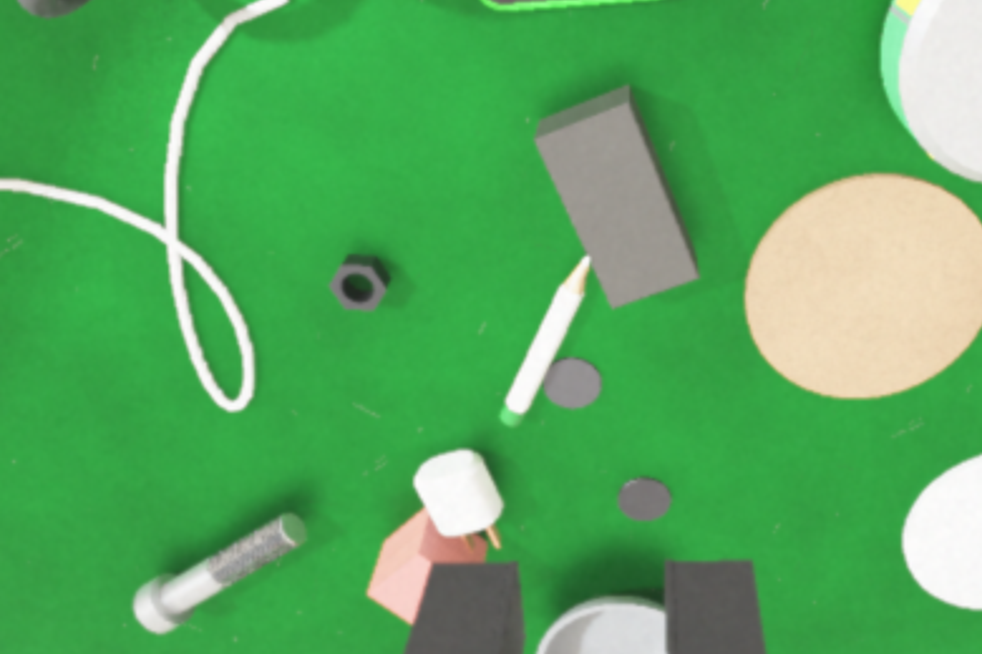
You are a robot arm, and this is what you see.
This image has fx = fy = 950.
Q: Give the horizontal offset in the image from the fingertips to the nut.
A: 106 millimetres to the left
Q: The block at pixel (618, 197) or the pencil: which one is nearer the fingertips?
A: The block
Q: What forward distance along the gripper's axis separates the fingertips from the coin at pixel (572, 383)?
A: 233 millimetres
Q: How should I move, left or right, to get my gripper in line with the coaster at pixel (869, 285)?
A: Right
